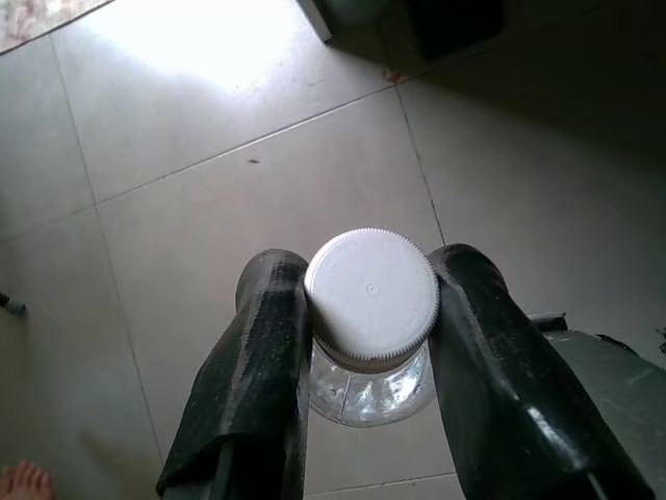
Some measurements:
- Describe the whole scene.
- Two black gripper fingers are on either side of the white ridged cap of a clear container, seen from above. Below is a floor of large pale tiles, with bright light reflecting near the top left and a dark shadow at the top right. Part of a bare foot shows in the bottom left corner.
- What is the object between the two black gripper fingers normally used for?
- Holding liquids or other contents
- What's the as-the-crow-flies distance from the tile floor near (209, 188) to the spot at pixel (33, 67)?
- Around 456 mm
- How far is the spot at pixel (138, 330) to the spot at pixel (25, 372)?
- Around 308 mm
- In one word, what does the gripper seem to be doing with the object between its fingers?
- Grasping
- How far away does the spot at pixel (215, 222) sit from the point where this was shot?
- Around 736 mm
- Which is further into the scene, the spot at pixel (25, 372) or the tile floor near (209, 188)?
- The spot at pixel (25, 372)
